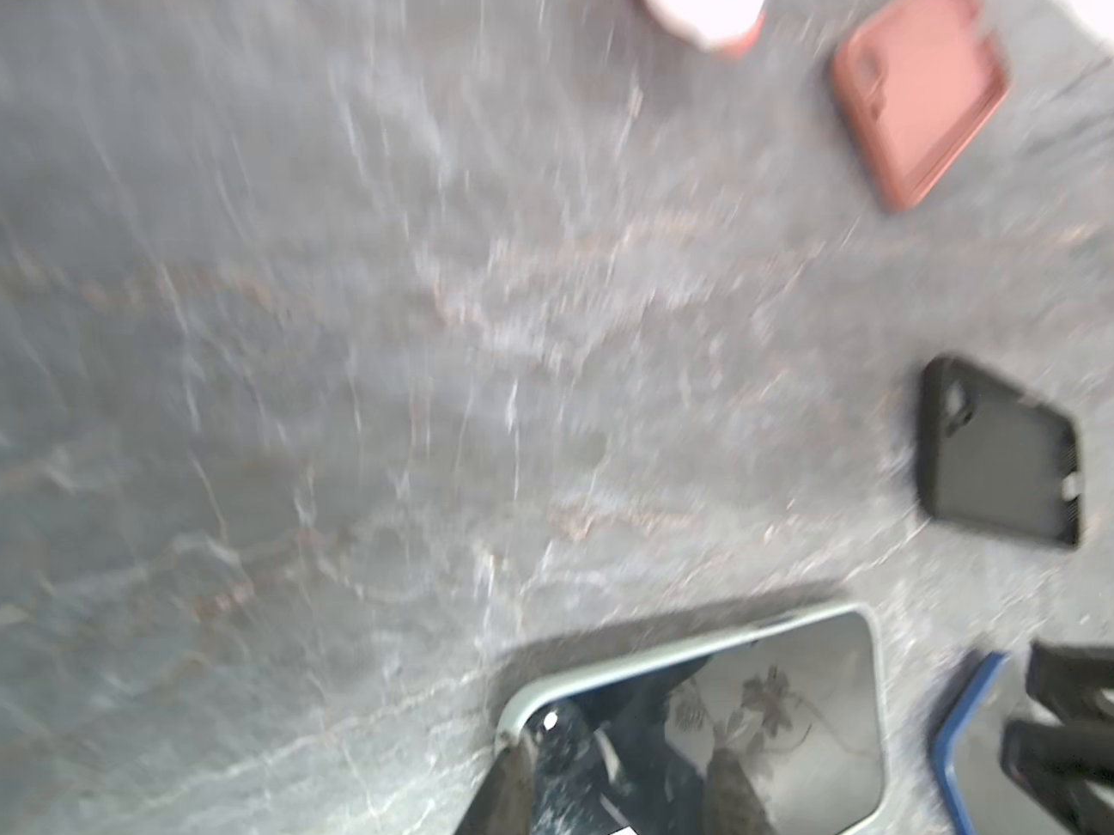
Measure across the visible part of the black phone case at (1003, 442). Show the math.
True span ≈ 7.8 cm
Endpoints: (985, 530), (1016, 387)
Span in pixels = √((1016 - 985)² + (530 - 387)²) = 146 px
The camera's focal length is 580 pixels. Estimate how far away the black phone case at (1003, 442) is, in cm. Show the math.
Depth = focal length × true span / span in pixels = 580 × 7.8 / 146 = 31.0 cm
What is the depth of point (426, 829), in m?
0.140
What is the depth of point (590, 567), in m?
0.170
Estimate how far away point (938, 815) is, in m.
0.247
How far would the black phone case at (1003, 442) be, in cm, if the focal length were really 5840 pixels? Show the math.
Depth = focal length × true span / span in pixels = 5840 × 7.8 / 146 = 312.0 cm
